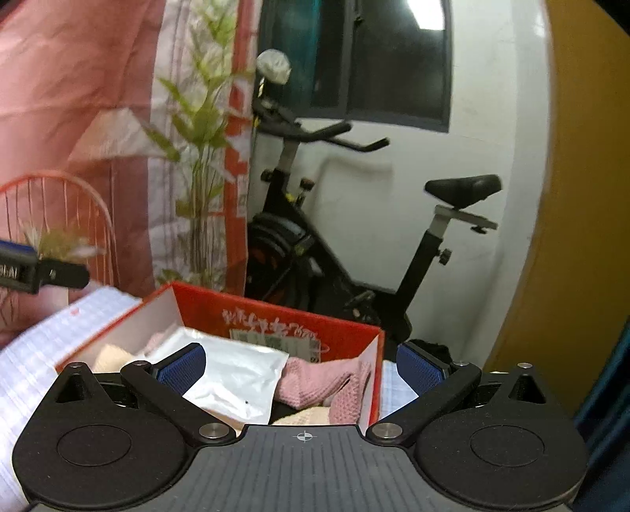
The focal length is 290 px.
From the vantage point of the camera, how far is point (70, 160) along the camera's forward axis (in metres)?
0.454

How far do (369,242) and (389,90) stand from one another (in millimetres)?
707

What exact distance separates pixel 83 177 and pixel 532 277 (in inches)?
37.83

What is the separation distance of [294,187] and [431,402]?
1.191 metres

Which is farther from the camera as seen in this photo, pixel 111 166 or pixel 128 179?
pixel 128 179

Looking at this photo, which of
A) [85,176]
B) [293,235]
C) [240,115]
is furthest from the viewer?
[293,235]

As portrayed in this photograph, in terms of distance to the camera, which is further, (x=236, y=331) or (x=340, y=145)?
(x=340, y=145)

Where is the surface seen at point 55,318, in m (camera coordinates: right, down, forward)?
(-0.524, 0.090, 0.457)

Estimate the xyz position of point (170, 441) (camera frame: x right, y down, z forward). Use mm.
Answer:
(-27, 34, 50)

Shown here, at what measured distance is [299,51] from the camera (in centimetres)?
125.7

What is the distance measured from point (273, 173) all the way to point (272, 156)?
7.00 inches

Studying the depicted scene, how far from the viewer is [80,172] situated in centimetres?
48.6

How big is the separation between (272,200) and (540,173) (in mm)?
900

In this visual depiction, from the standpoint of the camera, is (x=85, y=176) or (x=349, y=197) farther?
(x=349, y=197)

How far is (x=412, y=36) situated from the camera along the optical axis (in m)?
0.934

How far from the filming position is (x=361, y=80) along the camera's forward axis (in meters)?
1.129

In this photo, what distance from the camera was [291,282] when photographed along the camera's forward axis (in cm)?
112.9

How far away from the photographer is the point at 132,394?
0.074 m

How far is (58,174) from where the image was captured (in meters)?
0.438

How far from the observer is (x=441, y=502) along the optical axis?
3.4cm

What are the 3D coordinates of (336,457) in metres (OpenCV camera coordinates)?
(0.007, 0.036, 0.049)

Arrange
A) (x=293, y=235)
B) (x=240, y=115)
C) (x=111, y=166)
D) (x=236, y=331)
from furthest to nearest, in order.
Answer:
(x=293, y=235), (x=240, y=115), (x=111, y=166), (x=236, y=331)

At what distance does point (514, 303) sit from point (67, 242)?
0.989m
